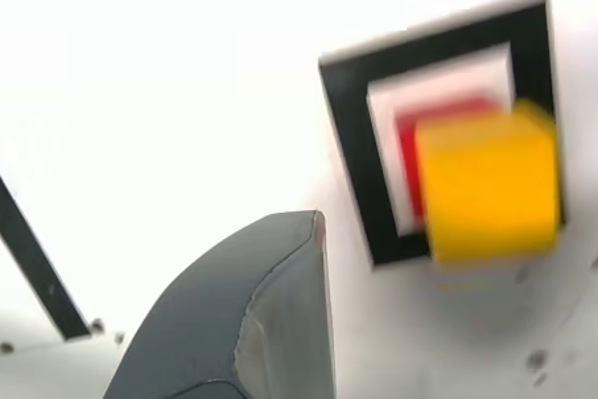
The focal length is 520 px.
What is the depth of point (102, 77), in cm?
23.5
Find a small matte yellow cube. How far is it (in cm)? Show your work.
Location: (487, 167)
Endpoints: (423, 189), (558, 174)
Apparent size = √((558 − 423)² + (189 − 174)²) = 136 px
Physical size ≈ 4.1 cm
Depth = focal length × physical size ÷ apparent size = 520 × 4.1 ÷ 136 = 15.7 cm
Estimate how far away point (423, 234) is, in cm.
25.8
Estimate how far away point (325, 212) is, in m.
0.257
